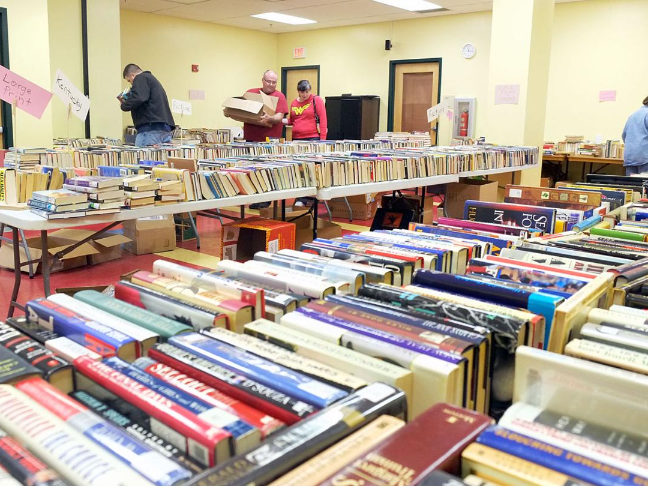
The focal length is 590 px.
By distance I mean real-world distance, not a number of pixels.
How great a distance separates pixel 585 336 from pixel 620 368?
13 centimetres

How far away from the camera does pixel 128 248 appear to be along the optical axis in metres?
5.24

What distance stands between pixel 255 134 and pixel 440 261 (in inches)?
242

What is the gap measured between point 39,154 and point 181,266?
419cm

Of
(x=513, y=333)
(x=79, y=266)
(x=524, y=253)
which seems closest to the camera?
(x=513, y=333)

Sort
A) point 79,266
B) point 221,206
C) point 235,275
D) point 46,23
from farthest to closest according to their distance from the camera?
point 46,23 > point 79,266 > point 221,206 > point 235,275

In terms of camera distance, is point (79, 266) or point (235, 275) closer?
point (235, 275)

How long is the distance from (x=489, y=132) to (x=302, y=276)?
5.78 metres

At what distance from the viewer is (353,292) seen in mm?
1289

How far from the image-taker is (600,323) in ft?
3.57

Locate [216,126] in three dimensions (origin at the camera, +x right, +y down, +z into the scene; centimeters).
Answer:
(-215, -233, 1189)

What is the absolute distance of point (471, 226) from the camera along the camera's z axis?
6.85ft

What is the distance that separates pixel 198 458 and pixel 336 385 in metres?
0.23

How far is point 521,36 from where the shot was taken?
606cm

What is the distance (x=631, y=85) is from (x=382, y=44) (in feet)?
14.8

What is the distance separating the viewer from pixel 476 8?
9.59 m

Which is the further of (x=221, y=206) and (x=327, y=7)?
(x=327, y=7)

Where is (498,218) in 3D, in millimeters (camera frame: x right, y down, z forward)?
(729, -102, 2458)

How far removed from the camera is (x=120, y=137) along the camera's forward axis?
8.15 metres

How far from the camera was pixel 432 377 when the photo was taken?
863 mm

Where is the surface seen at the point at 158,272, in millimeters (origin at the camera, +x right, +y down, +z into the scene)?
(-382, 67, 1370)

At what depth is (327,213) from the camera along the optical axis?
23.5 feet

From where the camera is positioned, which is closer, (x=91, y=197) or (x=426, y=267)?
(x=426, y=267)
